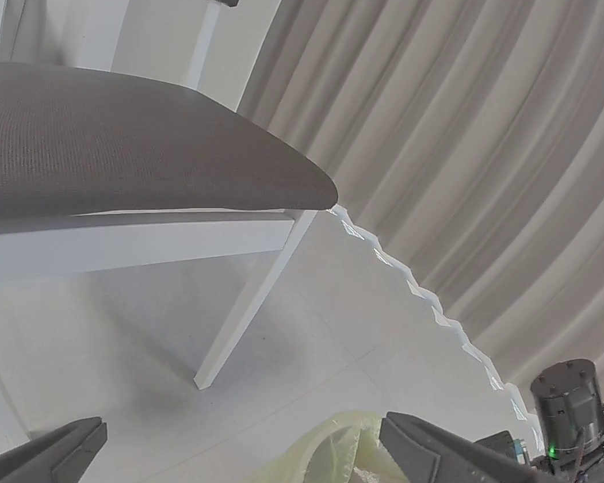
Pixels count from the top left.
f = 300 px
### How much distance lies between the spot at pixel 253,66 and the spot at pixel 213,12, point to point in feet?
Straight line: 5.6ft.

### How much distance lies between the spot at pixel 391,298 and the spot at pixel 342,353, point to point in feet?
Straight line: 1.6ft.

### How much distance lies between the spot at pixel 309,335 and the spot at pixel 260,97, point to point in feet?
Straight line: 5.8ft.

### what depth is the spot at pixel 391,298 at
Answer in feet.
About 4.0ft from the camera.

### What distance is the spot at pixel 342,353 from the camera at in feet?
Roughly 2.7ft.

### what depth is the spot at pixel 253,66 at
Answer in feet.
Roughly 6.4ft.

